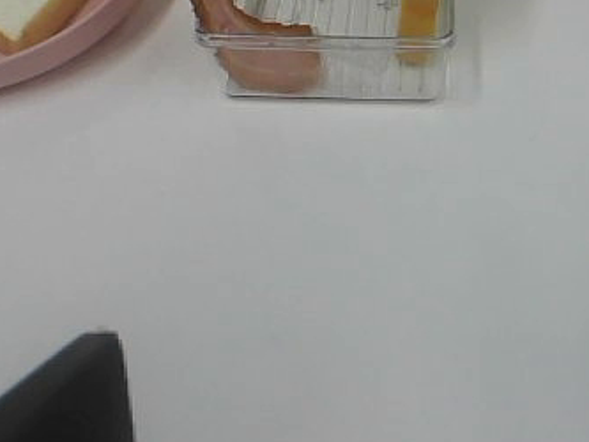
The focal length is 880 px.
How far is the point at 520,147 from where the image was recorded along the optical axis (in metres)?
0.443

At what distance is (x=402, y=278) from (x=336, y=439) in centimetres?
8.0

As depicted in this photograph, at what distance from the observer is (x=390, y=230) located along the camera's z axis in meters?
0.422

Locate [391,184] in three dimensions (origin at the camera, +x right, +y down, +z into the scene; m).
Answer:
(0.048, -0.018, 0.438)

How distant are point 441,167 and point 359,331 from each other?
10.0 cm

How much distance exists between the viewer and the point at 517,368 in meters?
0.375

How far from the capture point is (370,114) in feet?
1.527

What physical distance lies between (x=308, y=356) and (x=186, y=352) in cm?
5.3

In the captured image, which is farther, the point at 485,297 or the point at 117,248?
the point at 117,248

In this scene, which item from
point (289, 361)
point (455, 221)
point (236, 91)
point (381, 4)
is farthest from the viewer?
point (381, 4)

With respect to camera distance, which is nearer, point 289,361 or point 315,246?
point 289,361

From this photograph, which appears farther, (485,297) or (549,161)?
(549,161)

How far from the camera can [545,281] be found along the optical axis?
397 millimetres

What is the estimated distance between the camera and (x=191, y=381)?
1.276 feet

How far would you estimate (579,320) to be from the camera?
384mm

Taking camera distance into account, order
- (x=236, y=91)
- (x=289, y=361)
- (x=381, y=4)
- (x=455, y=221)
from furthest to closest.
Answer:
(x=381, y=4) > (x=236, y=91) > (x=455, y=221) > (x=289, y=361)

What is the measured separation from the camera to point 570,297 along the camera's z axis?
391mm

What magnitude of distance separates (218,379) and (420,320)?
0.296 feet

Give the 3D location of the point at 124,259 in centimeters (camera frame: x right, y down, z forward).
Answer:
(-7.9, 1.7, 42.8)

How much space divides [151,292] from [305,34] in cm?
15.4

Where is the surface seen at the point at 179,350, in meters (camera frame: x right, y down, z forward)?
(-0.049, 0.056, 0.398)

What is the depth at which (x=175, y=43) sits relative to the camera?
51.0cm
